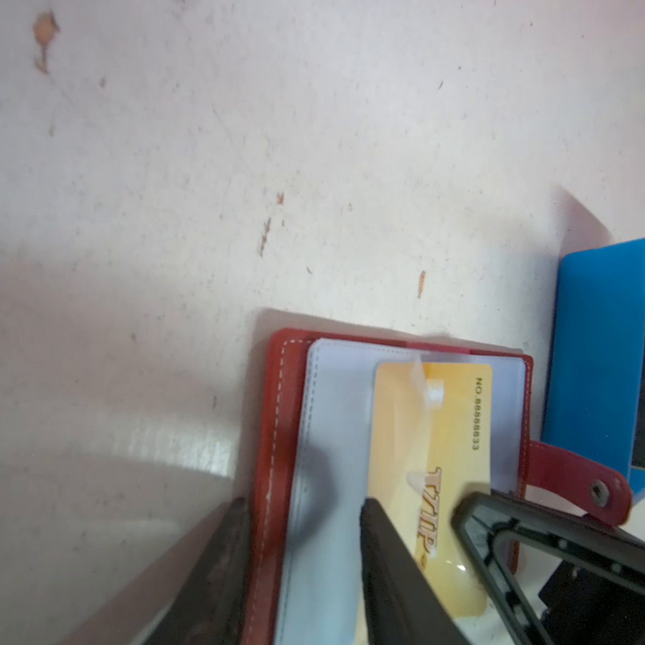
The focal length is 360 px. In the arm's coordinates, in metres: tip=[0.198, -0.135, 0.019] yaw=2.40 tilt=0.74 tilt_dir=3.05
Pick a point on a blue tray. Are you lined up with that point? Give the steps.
Blue tray: pixel (596, 364)
Spot straight below the gripper: (297, 521)
Error right in the picture ≈ 0.179 m
Error up in the picture ≈ 0.023 m
Picture right, in the arm's axes = (cos(yaw), sin(yaw)) = (cos(2.40), sin(2.40)) = (-0.737, 0.675)
Picture up, in the arm's axes = (-sin(yaw), cos(yaw)) = (-0.675, -0.737)
Move = error right · picture right + error up · picture up = 0.179 · (-0.737, 0.675) + 0.023 · (-0.675, -0.737) = (-0.147, 0.104) m
Target = tip + move = (0.198, -0.135) + (-0.147, 0.104) = (0.051, -0.031) m
Distance to move = √((-0.147)² + 0.104²) = 0.180 m
Lined up (within 0.02 m)? 0.180 ≥ 0.02, so no
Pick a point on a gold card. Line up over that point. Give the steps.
Gold card: pixel (430, 447)
Spot straight below the gripper: (297, 521)
Error right in the picture ≈ 0.051 m
Error up in the picture ≈ 0.008 m
Picture right, in the arm's axes = (cos(yaw), sin(yaw)) = (cos(2.40), sin(2.40)) = (-0.737, 0.675)
Picture up, in the arm's axes = (-sin(yaw), cos(yaw)) = (-0.675, -0.737)
Move = error right · picture right + error up · picture up = 0.051 · (-0.737, 0.675) + 0.008 · (-0.675, -0.737) = (-0.043, 0.029) m
Target = tip + move = (0.198, -0.135) + (-0.043, 0.029) = (0.155, -0.106) m
Distance to move = √((-0.043)² + 0.029²) = 0.052 m
Lined up to begin with (within 0.02 m)? 0.052 ≥ 0.02, so no
